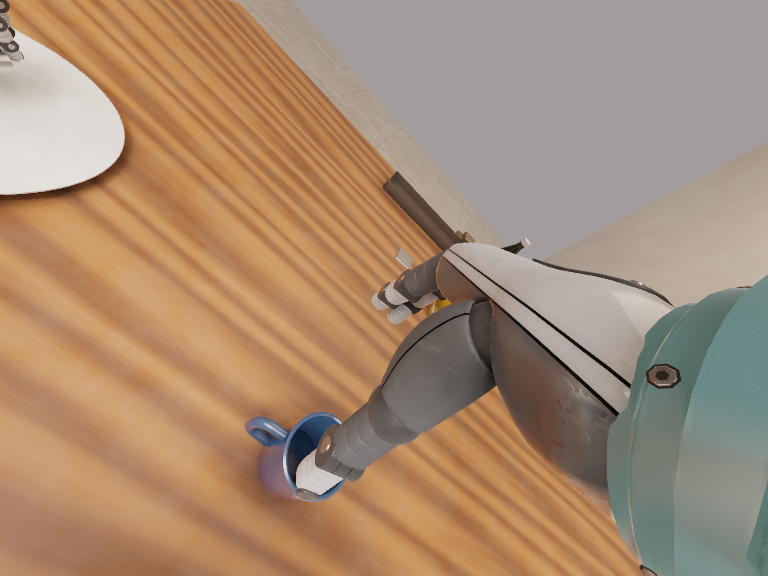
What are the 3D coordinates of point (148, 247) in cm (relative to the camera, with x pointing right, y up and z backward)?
(-29.4, 5.1, -35.2)

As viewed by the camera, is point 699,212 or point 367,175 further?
point 699,212

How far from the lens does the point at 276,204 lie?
20.68 inches

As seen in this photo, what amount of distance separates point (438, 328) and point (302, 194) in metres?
0.57

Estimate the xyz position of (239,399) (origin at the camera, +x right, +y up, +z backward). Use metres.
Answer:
(-0.173, -0.134, -0.338)

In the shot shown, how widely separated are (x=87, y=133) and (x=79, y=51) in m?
0.18

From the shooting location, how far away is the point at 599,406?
1.94 inches

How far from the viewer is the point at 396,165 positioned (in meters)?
2.89

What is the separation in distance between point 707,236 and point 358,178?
3134 millimetres

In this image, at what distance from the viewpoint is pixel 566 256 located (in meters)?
3.44

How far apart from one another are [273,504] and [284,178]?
1.761ft

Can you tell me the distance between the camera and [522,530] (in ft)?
1.78

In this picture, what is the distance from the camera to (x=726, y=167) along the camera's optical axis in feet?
8.59

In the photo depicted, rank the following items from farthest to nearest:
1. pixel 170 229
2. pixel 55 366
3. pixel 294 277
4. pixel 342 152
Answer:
pixel 342 152
pixel 294 277
pixel 170 229
pixel 55 366

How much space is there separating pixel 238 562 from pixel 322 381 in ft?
0.65

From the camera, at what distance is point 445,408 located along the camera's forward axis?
3.43 inches

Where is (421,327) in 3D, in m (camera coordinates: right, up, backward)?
(0.012, -0.013, -0.092)

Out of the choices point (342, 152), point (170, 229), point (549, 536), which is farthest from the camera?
point (342, 152)

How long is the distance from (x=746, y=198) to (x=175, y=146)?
3.78 m

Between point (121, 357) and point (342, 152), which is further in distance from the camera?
point (342, 152)

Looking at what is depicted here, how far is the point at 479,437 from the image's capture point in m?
0.59

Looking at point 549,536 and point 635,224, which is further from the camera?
point 635,224

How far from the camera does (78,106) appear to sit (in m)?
0.36
